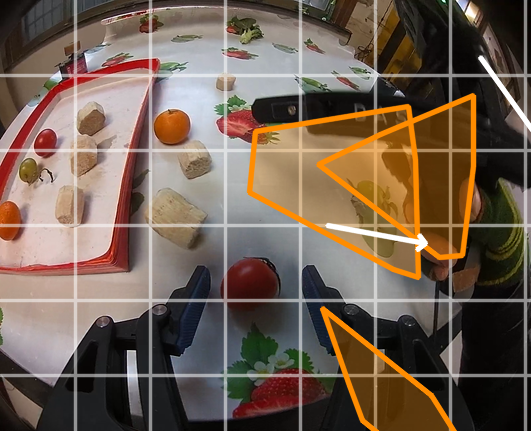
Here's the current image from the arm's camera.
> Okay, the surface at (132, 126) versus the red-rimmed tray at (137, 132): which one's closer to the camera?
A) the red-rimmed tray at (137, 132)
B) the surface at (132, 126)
A
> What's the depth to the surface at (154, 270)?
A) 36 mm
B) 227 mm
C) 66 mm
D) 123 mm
D
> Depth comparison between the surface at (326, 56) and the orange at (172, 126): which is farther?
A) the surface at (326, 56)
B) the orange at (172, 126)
A
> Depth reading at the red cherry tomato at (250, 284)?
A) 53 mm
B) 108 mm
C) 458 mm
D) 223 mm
B
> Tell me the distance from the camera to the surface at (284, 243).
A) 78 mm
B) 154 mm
B
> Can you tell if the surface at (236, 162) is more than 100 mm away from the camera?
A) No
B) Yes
B
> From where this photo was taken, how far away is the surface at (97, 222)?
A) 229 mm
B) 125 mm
B
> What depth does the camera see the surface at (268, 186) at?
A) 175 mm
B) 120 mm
A
